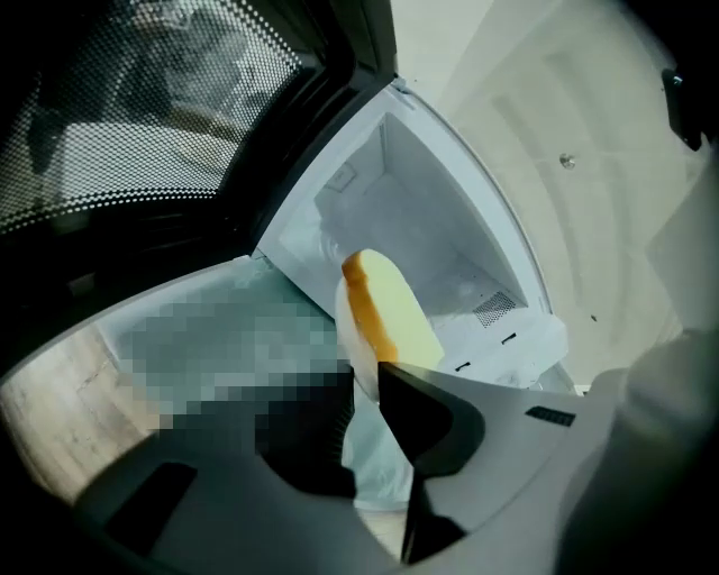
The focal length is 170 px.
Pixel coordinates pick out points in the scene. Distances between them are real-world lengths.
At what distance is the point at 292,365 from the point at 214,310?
0.095 meters

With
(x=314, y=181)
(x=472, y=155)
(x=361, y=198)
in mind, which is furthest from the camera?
(x=361, y=198)

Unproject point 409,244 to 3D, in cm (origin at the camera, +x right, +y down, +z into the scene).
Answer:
(11.8, -10.1, 40.8)

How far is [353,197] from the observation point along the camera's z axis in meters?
0.359

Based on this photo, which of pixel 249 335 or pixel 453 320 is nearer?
pixel 249 335

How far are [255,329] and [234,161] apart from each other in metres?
0.149

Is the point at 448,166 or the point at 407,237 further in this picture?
the point at 407,237

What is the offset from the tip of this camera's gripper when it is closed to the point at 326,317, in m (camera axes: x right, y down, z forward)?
(-0.057, -0.008, 0.120)

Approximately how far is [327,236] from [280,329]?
0.555 ft

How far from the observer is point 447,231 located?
1.159 feet

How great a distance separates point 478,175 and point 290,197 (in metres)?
0.181

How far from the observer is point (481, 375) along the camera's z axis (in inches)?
7.97

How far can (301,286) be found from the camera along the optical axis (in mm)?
205

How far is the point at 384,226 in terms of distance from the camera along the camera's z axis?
0.400 meters

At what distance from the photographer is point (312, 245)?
0.766 feet

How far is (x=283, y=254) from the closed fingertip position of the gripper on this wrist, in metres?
0.159

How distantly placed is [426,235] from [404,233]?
52 mm

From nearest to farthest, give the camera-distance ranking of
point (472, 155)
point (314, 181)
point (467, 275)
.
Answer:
1. point (472, 155)
2. point (314, 181)
3. point (467, 275)

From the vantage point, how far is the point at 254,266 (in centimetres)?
18.7

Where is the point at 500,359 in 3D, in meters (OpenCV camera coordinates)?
(0.197, 0.107, 0.191)

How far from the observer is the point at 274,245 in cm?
18.5

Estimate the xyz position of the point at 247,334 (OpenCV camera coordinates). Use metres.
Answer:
(-0.111, 0.048, 0.144)

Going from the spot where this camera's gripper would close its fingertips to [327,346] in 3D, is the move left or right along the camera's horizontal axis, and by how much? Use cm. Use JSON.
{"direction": "left", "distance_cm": 5.2}

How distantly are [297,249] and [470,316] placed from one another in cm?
27.5

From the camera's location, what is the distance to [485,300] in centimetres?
23.8

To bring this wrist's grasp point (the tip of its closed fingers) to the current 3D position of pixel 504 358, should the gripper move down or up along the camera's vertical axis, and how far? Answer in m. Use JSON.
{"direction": "down", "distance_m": 0.052}

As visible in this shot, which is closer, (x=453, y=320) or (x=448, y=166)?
(x=448, y=166)
